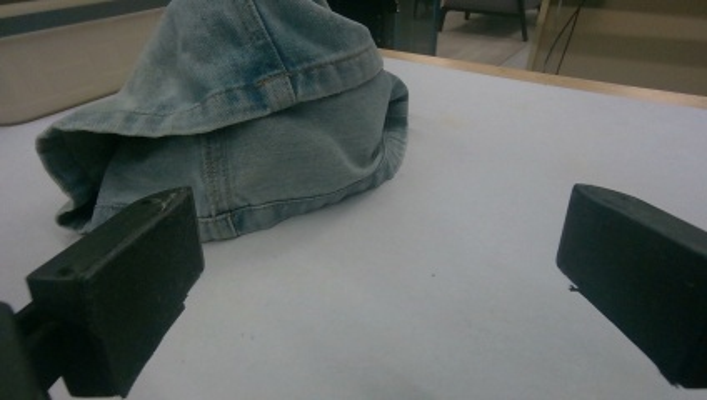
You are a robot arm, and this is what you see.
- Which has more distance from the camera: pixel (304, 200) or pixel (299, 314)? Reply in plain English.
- pixel (304, 200)
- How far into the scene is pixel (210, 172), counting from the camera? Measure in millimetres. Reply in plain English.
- 191 millimetres from the camera.
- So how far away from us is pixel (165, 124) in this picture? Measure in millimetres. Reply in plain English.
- Looks like 182 millimetres.
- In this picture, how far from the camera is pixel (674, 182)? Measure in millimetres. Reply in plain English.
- It's about 232 millimetres away.
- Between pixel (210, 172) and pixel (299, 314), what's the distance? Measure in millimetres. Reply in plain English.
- Roughly 87 millimetres in a straight line.
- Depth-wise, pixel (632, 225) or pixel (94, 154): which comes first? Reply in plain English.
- Going with pixel (632, 225).
